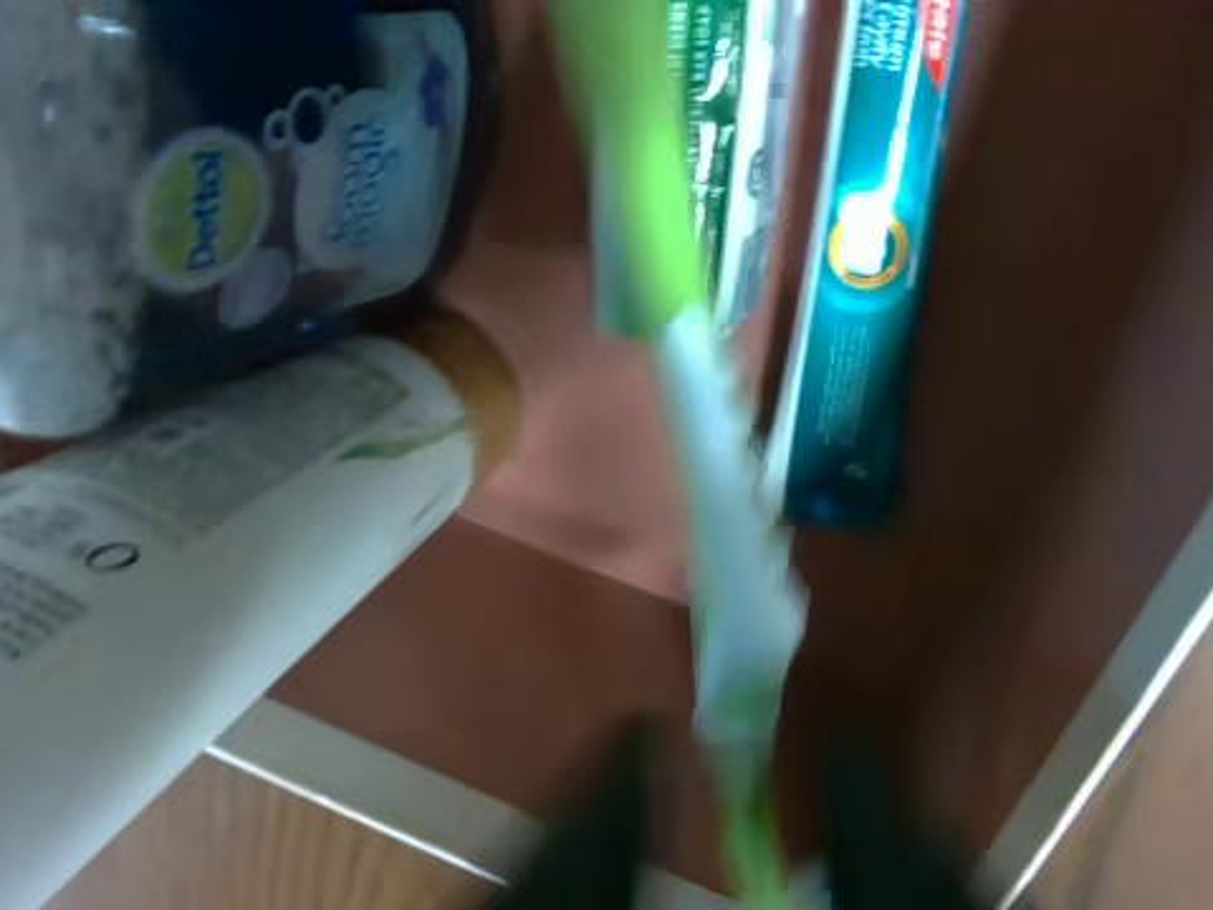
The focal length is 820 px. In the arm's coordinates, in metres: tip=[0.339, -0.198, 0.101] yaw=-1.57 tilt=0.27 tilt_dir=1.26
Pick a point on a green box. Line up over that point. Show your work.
Green box: pixel (731, 127)
Spot straight below the gripper: (819, 457)
Offset right in the image ≈ -0.015 m
Offset up in the image ≈ 0.067 m
Image right, in the arm's axes = (cos(yaw), sin(yaw)) = (cos(-1.57), sin(-1.57)) = (0.001, -1.000)
Image up, in the arm's axes = (-sin(yaw), cos(yaw)) = (1.000, 0.001)
Move = offset right × image right + offset up × image up = -0.015 × (0.001, -1.000) + 0.067 × (1.000, 0.001) = (0.067, 0.015) m
New position = tip + move = (0.339, -0.198) + (0.067, 0.015) = (0.406, -0.183) m
Length of the move = √(0.067² + 0.015²) = 0.069 m
Lined up before the move (within 0.02 m)? 0.069 ≥ 0.02, so no
